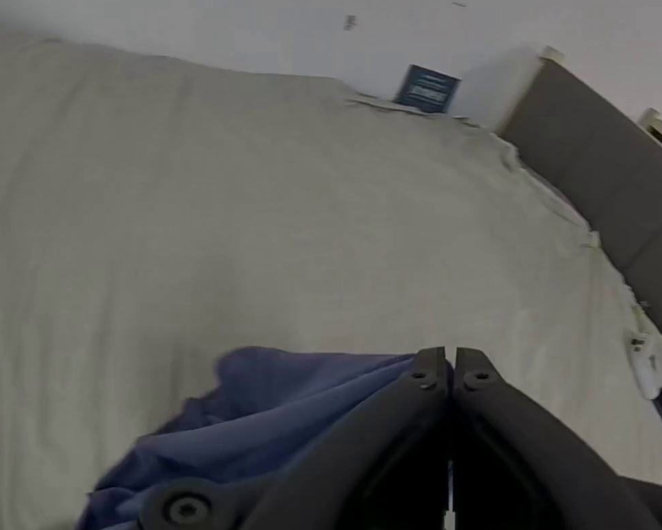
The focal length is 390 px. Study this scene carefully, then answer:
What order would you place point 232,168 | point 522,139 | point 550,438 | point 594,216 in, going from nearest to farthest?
point 550,438
point 232,168
point 594,216
point 522,139

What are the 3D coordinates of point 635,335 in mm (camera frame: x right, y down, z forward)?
(565, 169, 581)

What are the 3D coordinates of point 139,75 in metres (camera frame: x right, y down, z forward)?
(-0.437, -0.363, 0.715)

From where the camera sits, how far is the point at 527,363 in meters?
0.509

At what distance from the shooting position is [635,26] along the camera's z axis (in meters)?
0.883

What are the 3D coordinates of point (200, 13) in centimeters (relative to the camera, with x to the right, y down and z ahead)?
(-36.9, -57.9, 80.3)

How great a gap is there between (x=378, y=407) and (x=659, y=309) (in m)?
0.815

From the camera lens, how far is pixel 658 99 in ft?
3.810

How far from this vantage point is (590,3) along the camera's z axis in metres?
0.829

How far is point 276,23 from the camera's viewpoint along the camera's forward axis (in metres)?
0.852

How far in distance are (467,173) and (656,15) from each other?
1.101m

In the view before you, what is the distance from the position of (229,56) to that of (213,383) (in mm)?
831

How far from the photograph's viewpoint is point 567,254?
0.704m

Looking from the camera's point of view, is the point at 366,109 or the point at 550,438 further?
the point at 366,109

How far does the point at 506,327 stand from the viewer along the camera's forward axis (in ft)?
1.787

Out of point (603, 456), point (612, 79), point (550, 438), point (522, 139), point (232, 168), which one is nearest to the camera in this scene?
point (550, 438)

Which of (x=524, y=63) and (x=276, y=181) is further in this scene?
(x=524, y=63)

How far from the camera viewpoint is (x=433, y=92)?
3.488 ft

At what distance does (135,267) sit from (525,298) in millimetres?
584

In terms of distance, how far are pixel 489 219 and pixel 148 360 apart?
64.2 centimetres

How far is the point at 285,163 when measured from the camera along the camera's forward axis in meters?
0.666

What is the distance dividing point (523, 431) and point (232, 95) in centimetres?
84.0

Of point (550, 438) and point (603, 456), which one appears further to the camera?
point (603, 456)
